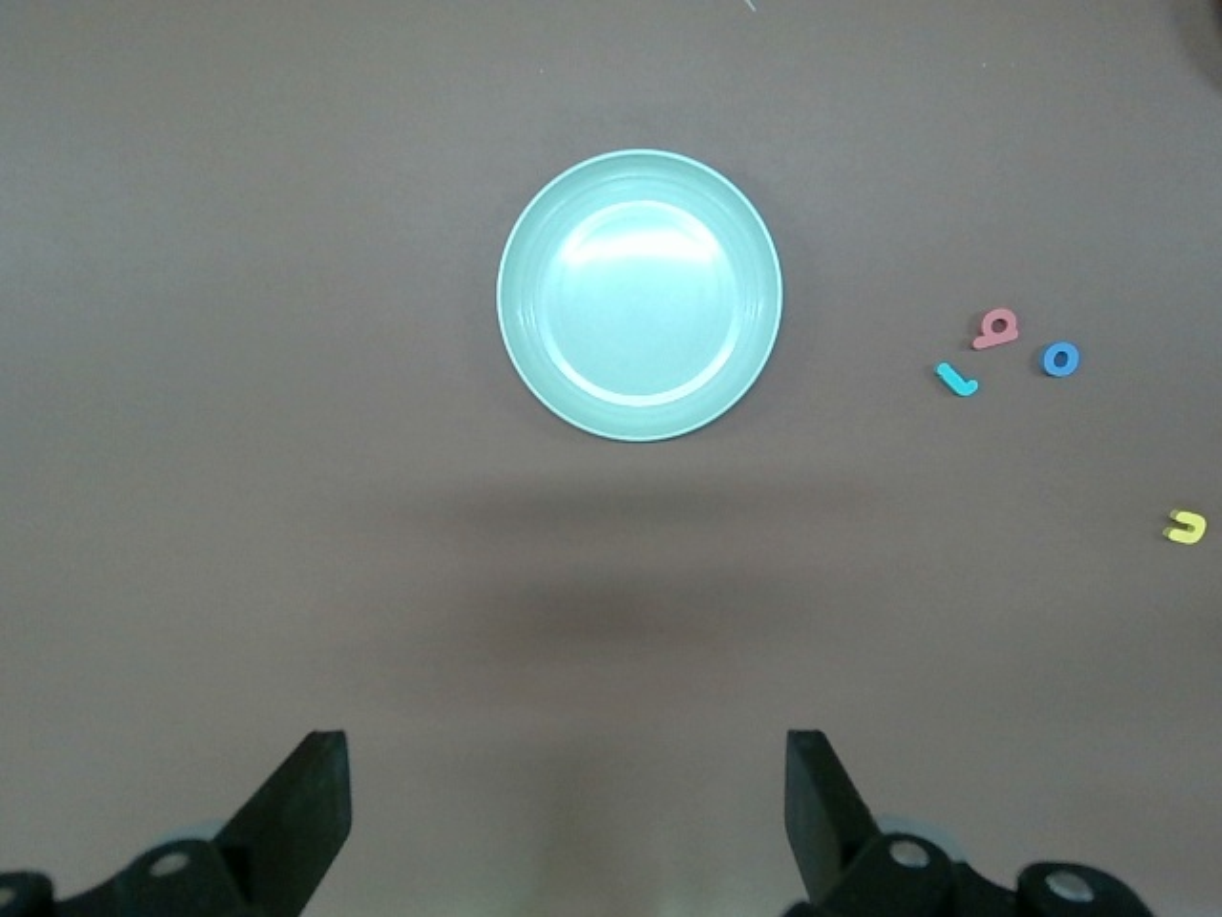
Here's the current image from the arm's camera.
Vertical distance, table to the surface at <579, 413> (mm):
18
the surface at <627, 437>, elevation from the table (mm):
24
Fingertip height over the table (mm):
400
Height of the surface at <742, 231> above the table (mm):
16
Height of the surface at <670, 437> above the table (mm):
25
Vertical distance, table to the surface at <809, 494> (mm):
0
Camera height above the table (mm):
550
